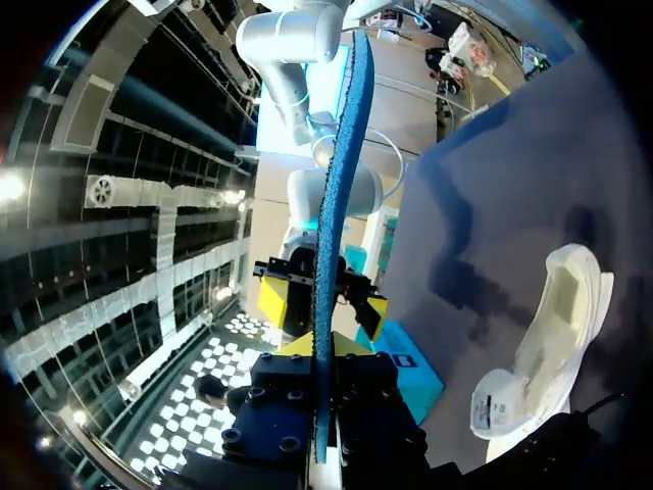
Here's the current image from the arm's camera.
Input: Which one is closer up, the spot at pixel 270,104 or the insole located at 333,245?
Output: I'd say the insole located at 333,245.
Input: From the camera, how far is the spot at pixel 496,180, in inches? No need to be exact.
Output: Roughly 13 in from the viewpoint.
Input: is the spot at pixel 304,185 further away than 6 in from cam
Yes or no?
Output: yes
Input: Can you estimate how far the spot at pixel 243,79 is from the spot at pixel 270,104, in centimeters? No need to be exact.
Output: About 545 cm.
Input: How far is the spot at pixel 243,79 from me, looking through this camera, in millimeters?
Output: Approximately 4586 mm.
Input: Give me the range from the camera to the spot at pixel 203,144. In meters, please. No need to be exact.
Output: I'd estimate 4.77 m.
